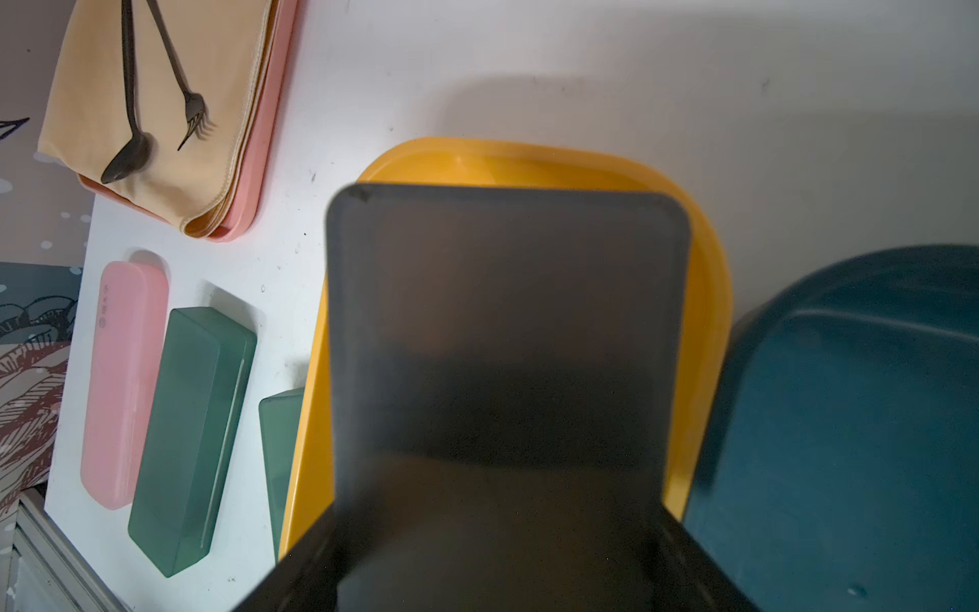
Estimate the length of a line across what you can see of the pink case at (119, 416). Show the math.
Real size ≈ 21.4 cm
Edges: (109, 509), (137, 263)
Size in the image = √((137 - 109)² + (509 - 263)²) = 248 px
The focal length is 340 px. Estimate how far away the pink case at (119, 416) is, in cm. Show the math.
Distance from the camera = focal length × real size / size in the image = 340 × 21.4 / 248 = 29.3 cm
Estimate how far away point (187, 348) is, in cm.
26.3
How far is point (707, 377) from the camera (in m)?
0.106
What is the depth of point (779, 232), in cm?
15.3
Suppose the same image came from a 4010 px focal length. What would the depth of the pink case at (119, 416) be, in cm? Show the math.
Distance from the camera = focal length × real size / size in the image = 4010 × 21.4 / 248 = 346.0 cm
